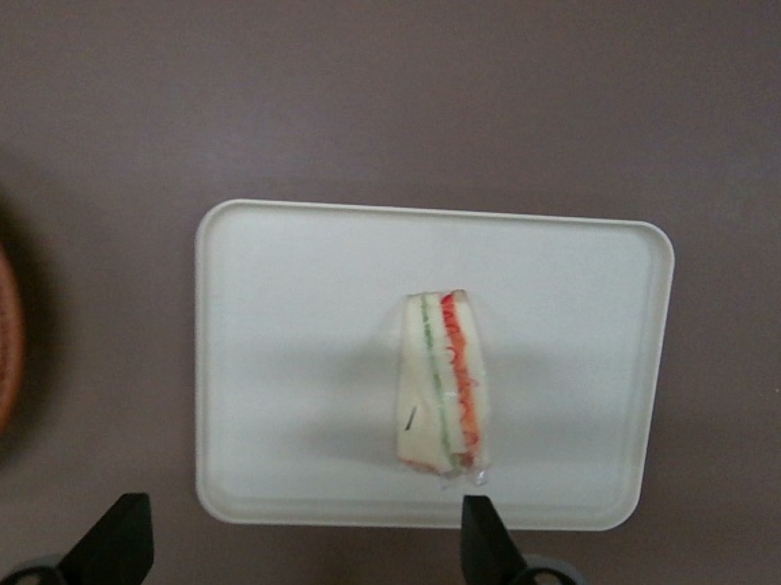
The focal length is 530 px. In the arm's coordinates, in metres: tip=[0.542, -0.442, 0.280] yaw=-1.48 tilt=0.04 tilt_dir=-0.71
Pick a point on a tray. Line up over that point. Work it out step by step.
Tray: pixel (291, 340)
Where the gripper would land: (323, 351)
Gap right in the image ≈ -0.026 m
Gap up in the image ≈ 0.010 m
Image right, in the arm's axes = (cos(yaw), sin(yaw)) = (cos(-1.48), sin(-1.48)) = (0.091, -0.996)
Image up, in the arm's axes = (-sin(yaw), cos(yaw)) = (0.996, 0.091)
Move = gap right × image right + gap up × image up = -0.026 × (0.091, -0.996) + 0.010 × (0.996, 0.091) = (0.008, 0.027) m
New position = tip + move = (0.542, -0.442) + (0.008, 0.027) = (0.550, -0.415) m
Distance to move = √(0.008² + 0.027²) = 0.028 m
Already lined up (within 0.02 m)? 0.028 ≥ 0.02, so no
